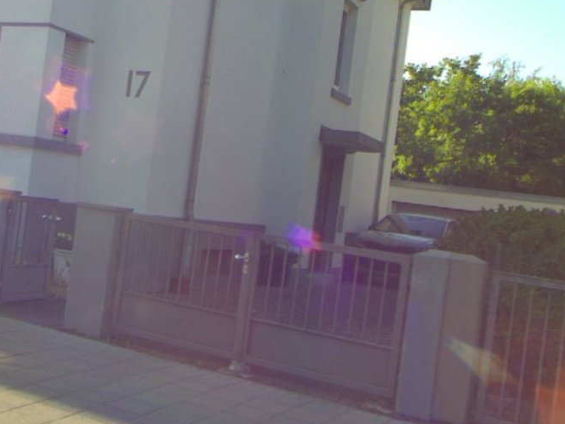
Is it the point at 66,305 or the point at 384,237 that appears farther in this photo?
the point at 384,237

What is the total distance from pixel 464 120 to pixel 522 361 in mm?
29215

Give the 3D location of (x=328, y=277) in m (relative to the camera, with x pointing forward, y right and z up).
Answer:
(16.11, 0.80, -1.18)

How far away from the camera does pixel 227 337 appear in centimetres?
728

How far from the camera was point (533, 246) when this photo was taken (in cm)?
1053

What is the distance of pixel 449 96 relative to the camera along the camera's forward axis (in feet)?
122

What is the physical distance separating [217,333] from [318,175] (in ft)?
27.0

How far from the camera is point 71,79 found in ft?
36.9

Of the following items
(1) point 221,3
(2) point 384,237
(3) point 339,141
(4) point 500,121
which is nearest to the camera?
(1) point 221,3

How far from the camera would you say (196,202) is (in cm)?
1237

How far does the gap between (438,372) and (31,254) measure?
443cm

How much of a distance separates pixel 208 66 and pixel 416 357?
21.2 ft

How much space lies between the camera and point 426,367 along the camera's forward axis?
6577 mm

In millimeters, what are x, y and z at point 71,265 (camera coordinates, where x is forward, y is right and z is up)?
(9183, -2347, -581)

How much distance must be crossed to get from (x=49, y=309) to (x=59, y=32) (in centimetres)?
385

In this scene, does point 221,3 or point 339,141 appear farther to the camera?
point 339,141

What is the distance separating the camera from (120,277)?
25.2 feet

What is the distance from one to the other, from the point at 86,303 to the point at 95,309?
0.43 feet

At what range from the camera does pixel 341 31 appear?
1571 centimetres

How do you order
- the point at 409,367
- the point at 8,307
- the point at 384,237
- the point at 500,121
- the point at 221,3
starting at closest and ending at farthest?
1. the point at 409,367
2. the point at 8,307
3. the point at 221,3
4. the point at 384,237
5. the point at 500,121

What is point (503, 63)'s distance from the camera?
5614 centimetres

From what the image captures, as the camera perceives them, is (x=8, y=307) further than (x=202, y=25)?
No

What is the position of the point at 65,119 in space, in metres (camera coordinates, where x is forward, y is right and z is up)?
(11.28, -2.98, 1.22)
